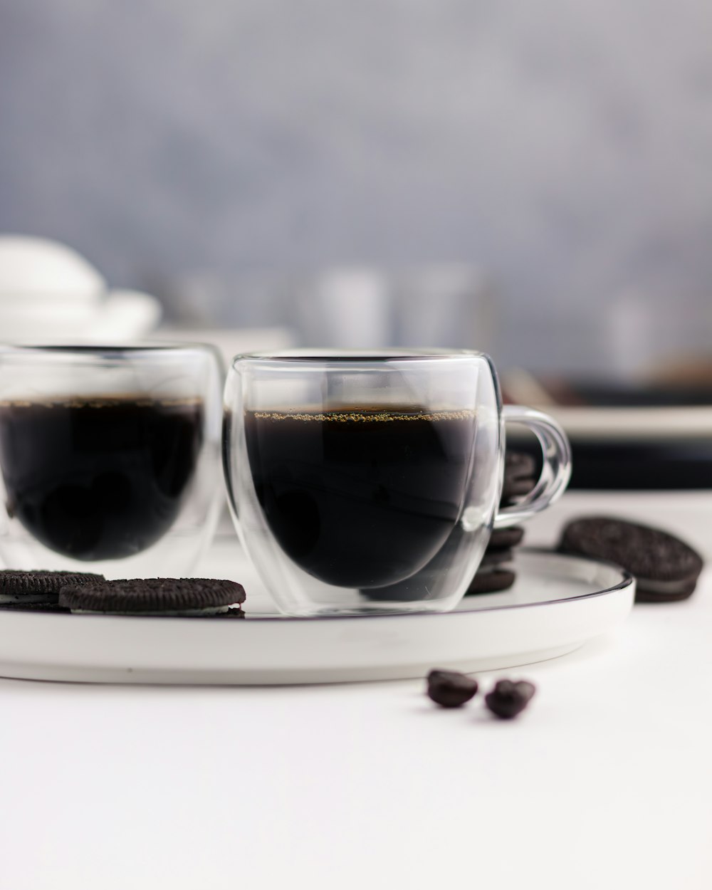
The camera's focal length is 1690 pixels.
(1) Can u tell how long the chocolate sandwich cookie located at (154, 597) is
Solution: around 0.044 m
(2) Give your best guess for how wide the glass coffee cup located at (373, 473) is.
Solution: around 0.088 m
(3) What does the roasted coffee bean located at (509, 698) measure across?
Solution: around 0.009 m
(4) Estimate how far from the lens the glass coffee cup located at (373, 473) is.
Solution: around 0.429 m
